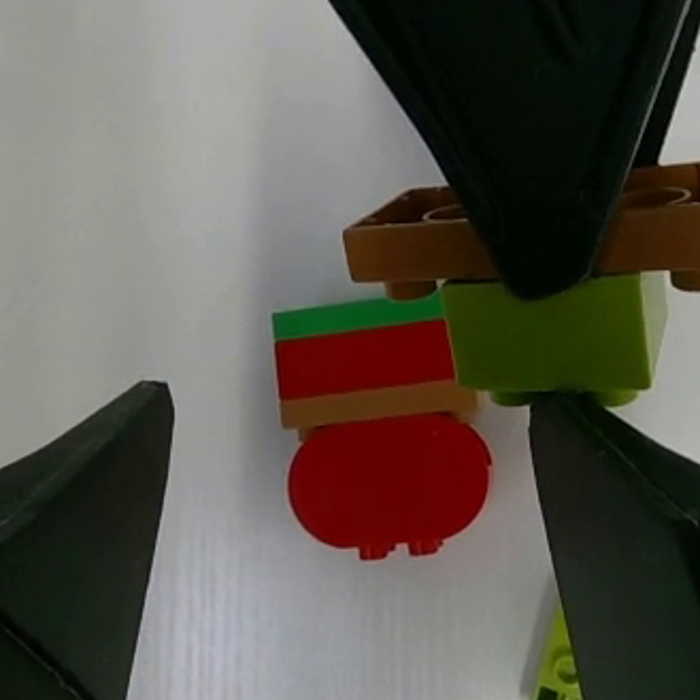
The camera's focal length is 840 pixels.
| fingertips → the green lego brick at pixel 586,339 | 4.4 cm. |
